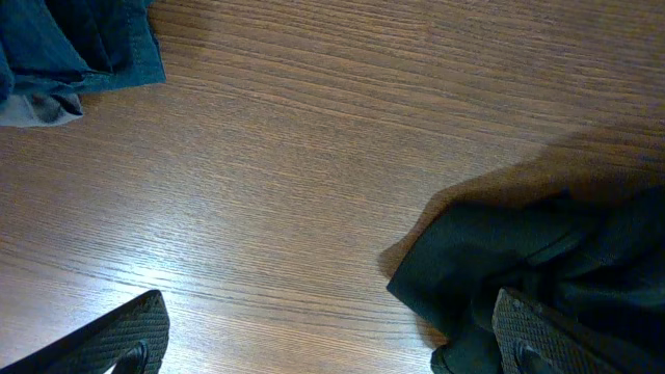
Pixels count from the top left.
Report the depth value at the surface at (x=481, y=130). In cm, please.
21.2cm from the camera.
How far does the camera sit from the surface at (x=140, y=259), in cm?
Its depth is about 26.5cm.
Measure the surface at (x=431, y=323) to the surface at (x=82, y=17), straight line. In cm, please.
28.8cm or so.
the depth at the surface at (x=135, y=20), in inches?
It's roughly 6.9in from the lens.
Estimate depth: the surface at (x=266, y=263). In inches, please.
That's 10.1in.
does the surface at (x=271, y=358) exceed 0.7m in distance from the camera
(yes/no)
no
